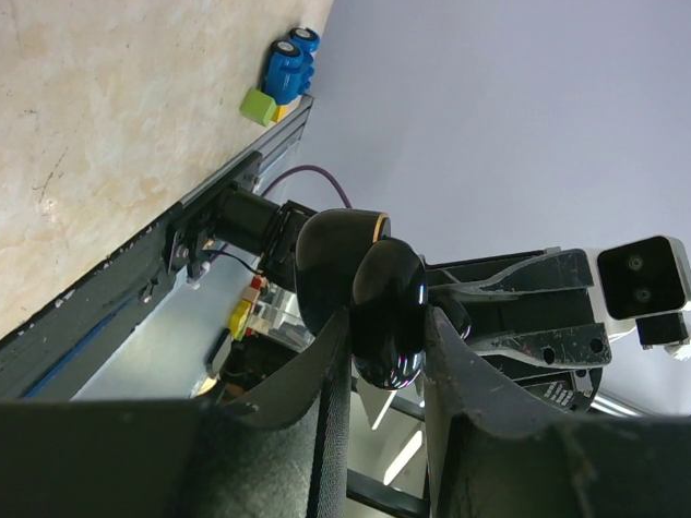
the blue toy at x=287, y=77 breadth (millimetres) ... 49
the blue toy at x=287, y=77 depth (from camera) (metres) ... 0.47
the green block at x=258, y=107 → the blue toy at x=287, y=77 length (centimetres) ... 4
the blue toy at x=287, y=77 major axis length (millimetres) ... 87
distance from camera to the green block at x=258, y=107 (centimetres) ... 47
